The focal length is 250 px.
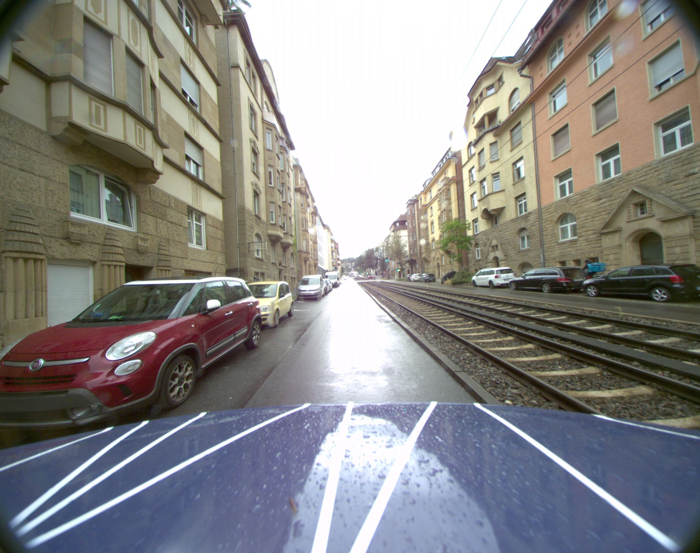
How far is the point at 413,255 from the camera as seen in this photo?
195 feet

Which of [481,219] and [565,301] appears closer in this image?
[565,301]

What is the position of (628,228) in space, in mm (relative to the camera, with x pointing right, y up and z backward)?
(15929, 2913, -14121)

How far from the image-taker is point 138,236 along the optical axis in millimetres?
8020

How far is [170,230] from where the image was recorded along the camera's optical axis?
371 inches

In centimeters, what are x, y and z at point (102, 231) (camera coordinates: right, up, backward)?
(-689, 134, -680)

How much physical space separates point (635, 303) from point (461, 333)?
8.79 meters

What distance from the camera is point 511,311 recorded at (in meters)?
10.2

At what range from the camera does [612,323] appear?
698cm

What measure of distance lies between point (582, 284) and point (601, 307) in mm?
4338

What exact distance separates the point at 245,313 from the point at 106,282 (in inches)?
189

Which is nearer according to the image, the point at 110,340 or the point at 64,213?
the point at 110,340

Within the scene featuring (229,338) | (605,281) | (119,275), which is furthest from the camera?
(605,281)

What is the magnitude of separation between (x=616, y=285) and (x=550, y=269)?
10.1m

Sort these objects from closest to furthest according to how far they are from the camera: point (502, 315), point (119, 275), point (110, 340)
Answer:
point (110, 340)
point (119, 275)
point (502, 315)

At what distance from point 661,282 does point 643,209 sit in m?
7.30

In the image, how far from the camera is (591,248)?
16.4 metres

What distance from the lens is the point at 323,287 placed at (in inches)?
757

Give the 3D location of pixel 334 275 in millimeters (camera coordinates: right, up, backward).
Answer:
(-2637, 669, -38213)

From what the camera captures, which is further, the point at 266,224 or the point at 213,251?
the point at 266,224

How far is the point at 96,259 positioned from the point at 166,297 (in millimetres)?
5042

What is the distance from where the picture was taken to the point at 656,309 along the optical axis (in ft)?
29.0

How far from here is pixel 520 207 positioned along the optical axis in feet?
76.9
